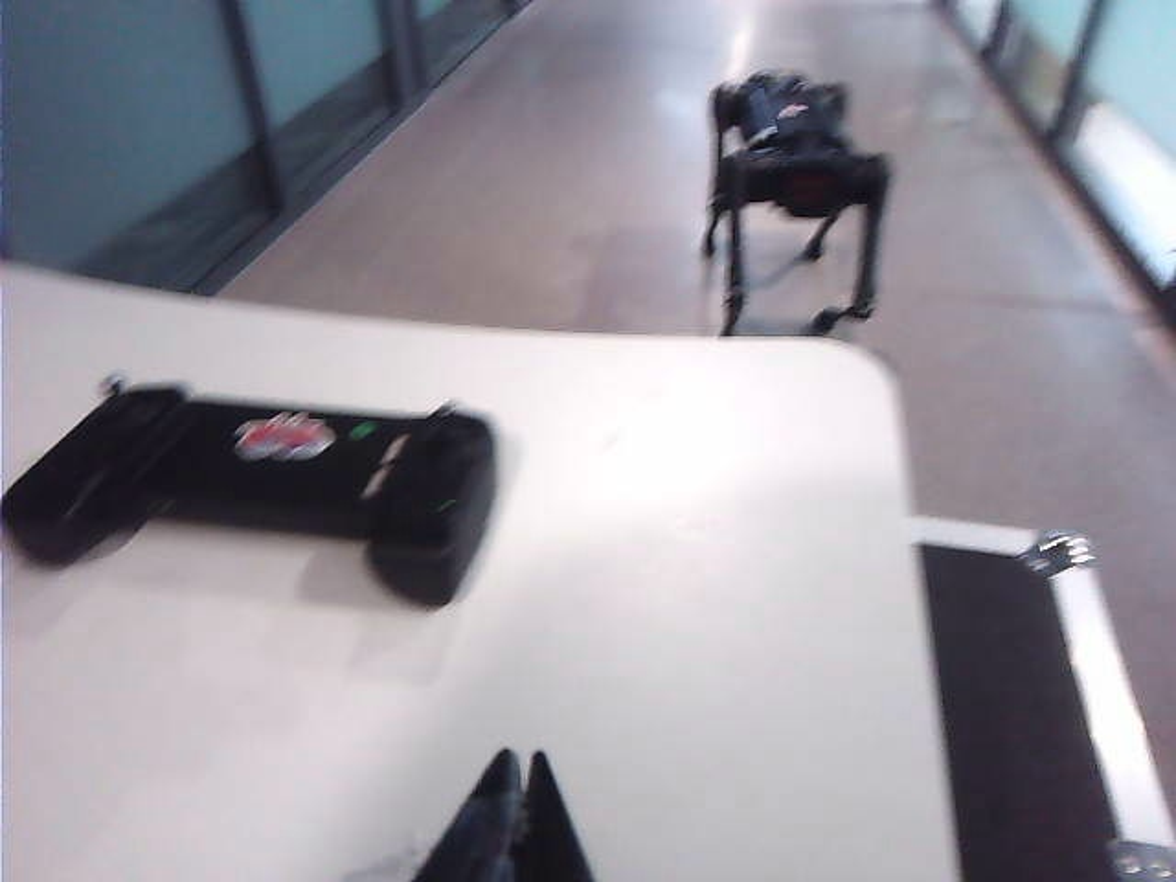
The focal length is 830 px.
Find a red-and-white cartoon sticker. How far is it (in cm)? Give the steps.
Location: (287, 436)
Opposite edges: (236, 436), (333, 436)
Size in pixels = 333 - 236 = 97 px
Real size ≈ 4.9 cm
Distance from the camera = focal length * real size / size in pixels = 830 * 4.9 / 97 = 41.9 cm
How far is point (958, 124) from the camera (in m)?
3.020
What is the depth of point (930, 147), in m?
2.842
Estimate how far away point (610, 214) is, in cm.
247.1
